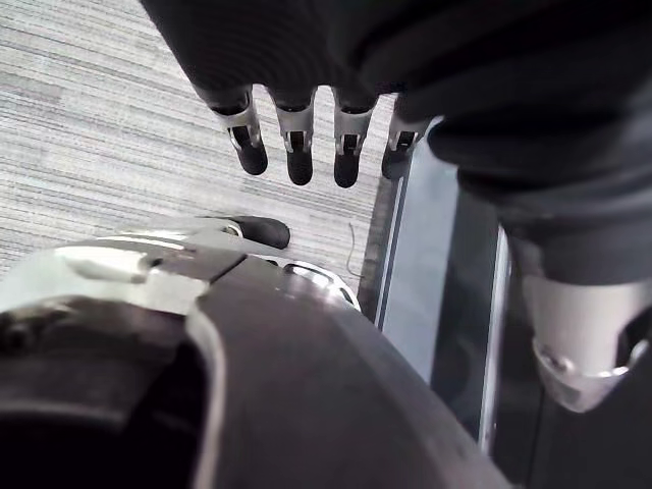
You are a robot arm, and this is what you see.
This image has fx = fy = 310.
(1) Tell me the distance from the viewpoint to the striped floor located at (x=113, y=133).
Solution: Around 50.0 centimetres.
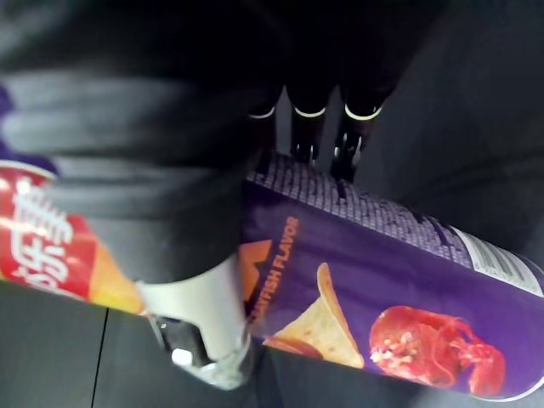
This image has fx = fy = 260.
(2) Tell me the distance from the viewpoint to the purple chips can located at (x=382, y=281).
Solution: Around 8.8 centimetres.
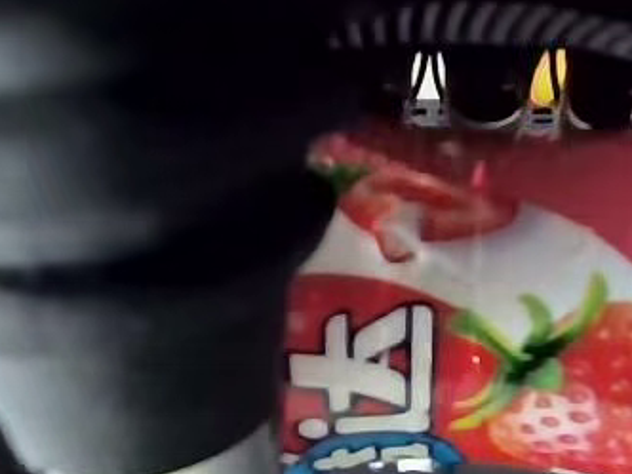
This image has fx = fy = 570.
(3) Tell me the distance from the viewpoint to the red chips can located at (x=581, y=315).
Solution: Around 7.9 centimetres.
